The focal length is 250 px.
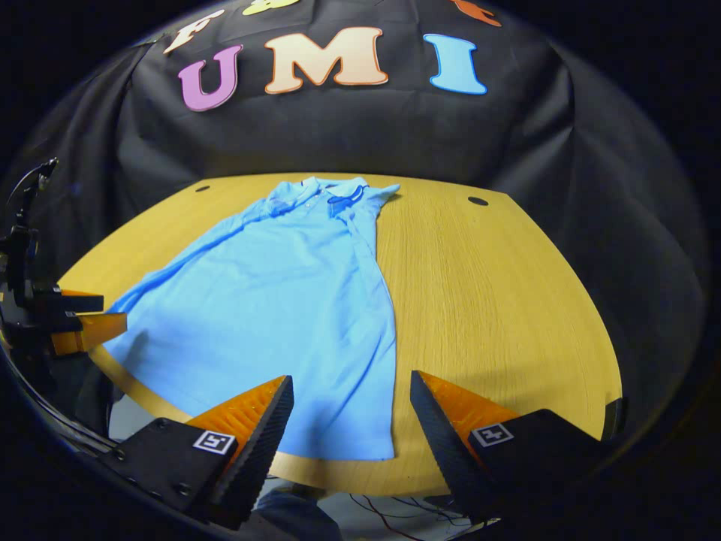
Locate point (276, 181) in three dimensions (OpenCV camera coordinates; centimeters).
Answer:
(-24.1, -29.7, 62.6)

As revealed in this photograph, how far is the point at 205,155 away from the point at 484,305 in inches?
35.33

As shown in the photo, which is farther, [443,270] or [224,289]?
[443,270]

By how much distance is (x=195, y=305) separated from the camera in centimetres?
24.5

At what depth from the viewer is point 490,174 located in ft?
2.088

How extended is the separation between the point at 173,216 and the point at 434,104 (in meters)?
0.786

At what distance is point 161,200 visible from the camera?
2.126 ft

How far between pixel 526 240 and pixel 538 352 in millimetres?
277

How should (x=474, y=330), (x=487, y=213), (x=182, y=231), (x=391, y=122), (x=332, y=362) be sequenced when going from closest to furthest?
(x=332, y=362) < (x=474, y=330) < (x=182, y=231) < (x=487, y=213) < (x=391, y=122)

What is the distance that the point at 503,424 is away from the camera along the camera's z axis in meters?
0.063

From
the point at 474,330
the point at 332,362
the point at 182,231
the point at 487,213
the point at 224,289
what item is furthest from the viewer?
the point at 487,213

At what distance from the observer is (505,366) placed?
0.186 meters

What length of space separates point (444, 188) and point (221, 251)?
575mm

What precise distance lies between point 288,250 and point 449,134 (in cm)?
60.0

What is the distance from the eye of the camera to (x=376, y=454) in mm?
129

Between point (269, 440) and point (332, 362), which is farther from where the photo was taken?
point (332, 362)

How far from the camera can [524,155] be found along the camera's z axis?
0.567 m

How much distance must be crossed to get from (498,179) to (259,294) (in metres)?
0.786

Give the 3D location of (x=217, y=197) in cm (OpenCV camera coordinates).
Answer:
(-38.7, -22.8, 54.3)

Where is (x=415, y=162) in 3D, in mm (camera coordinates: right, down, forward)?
(168, -365, 638)

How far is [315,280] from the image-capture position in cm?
28.6

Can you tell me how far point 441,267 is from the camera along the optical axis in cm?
30.8
